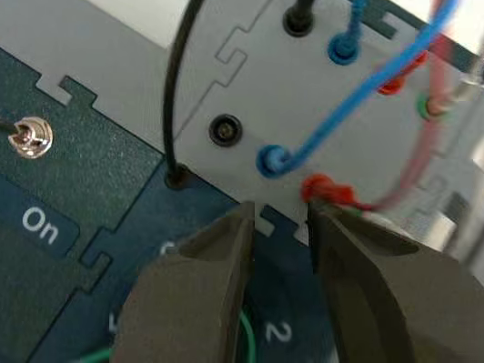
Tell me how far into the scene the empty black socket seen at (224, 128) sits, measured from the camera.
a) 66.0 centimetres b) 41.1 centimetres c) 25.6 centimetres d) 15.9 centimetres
d
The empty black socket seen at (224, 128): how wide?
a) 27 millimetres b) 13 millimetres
b
